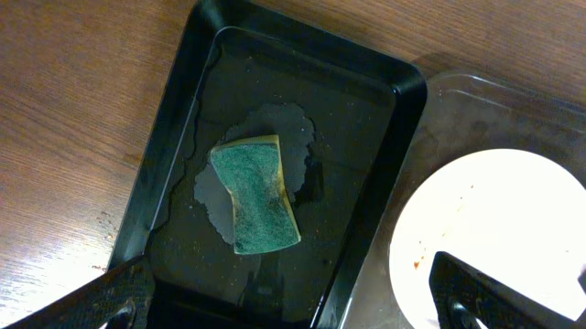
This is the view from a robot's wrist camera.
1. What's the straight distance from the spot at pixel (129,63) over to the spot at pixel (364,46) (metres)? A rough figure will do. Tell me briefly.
approx 0.20 metres
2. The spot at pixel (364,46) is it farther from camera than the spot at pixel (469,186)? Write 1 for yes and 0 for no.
0
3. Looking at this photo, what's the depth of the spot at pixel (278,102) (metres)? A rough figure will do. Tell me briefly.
0.26 metres or so.
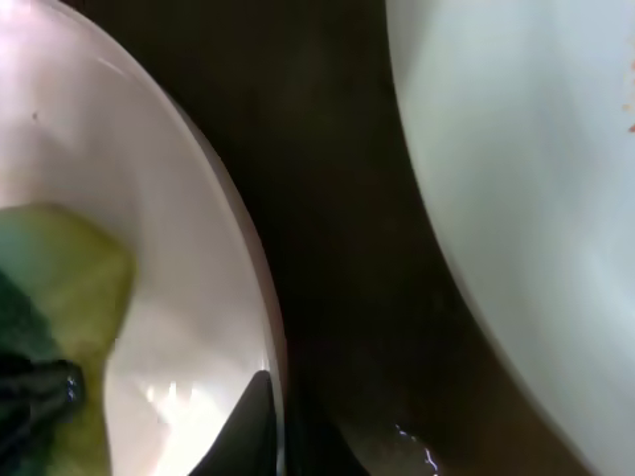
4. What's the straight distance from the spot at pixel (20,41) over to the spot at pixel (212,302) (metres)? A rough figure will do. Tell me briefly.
approx 0.10 metres
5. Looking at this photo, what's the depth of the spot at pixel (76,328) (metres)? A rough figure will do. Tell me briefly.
0.12 metres or so.
